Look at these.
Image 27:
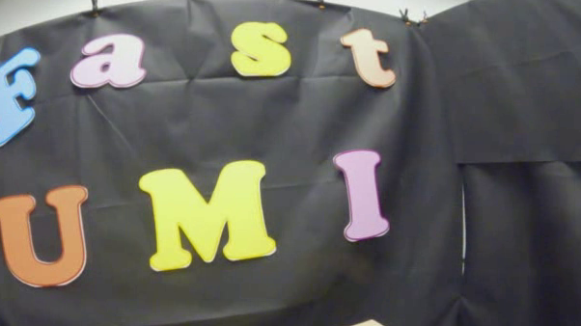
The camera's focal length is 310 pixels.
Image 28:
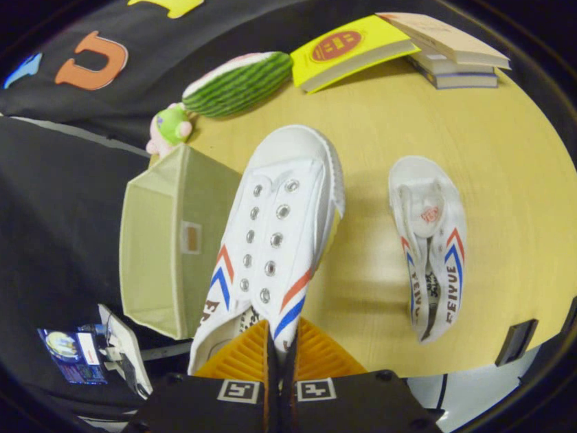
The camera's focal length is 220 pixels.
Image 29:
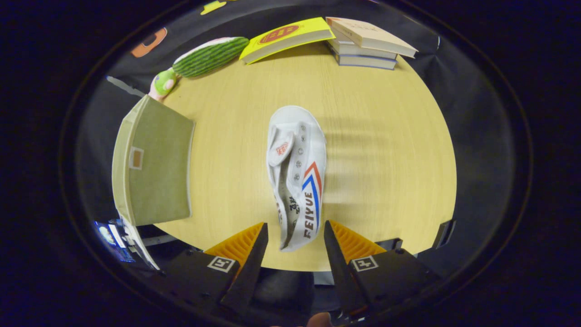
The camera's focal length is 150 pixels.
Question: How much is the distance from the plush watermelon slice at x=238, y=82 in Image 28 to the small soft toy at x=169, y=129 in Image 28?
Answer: 253 mm

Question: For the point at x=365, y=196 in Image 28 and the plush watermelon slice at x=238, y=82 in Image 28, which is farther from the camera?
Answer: the plush watermelon slice at x=238, y=82 in Image 28

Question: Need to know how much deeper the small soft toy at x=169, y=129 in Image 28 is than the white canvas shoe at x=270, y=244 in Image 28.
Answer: 367 mm

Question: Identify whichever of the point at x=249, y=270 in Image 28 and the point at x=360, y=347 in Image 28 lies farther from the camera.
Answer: the point at x=360, y=347 in Image 28

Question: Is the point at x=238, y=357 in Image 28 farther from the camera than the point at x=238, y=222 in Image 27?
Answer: no

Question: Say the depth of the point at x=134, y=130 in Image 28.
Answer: 728 mm

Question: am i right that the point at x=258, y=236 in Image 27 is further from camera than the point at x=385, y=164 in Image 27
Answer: no

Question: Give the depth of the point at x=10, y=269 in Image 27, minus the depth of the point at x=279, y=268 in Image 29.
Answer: 316 mm

